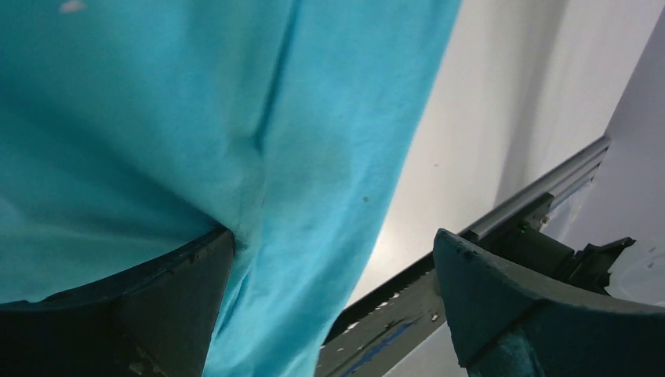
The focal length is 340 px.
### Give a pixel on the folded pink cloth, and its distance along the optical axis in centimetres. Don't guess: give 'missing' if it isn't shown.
missing

